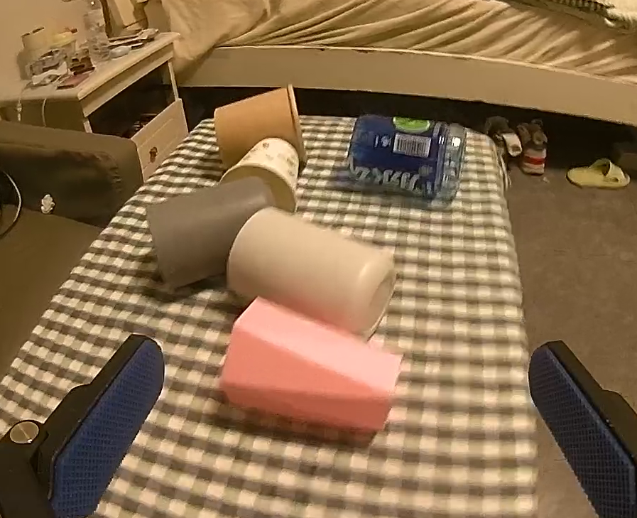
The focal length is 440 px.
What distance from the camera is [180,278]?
0.33 metres

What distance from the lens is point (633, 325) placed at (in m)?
0.86

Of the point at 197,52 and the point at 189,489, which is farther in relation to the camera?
the point at 197,52

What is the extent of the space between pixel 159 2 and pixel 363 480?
60.22 inches

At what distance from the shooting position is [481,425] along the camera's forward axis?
0.833 feet

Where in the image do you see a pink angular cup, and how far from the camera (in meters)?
(311,373), 0.236 meters

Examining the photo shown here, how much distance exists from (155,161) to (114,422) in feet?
4.41

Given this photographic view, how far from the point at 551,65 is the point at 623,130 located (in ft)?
2.10

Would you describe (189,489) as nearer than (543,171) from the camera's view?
Yes

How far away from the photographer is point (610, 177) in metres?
1.23

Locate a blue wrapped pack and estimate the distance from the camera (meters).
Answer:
(407, 161), 0.403 meters

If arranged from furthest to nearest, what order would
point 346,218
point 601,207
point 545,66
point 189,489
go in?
1. point 601,207
2. point 545,66
3. point 346,218
4. point 189,489

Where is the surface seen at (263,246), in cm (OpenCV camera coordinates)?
(-3.7, -0.8, 29.7)

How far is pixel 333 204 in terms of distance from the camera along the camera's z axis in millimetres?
429

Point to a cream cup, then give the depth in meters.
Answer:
(311, 270), 0.283 meters

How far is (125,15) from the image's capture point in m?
1.26

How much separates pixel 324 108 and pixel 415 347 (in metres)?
1.38

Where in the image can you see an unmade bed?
[421, 21]

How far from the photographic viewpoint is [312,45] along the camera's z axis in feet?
3.98

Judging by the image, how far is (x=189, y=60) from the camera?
1.30m

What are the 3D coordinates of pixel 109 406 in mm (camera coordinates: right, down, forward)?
(-46, 33, 84)
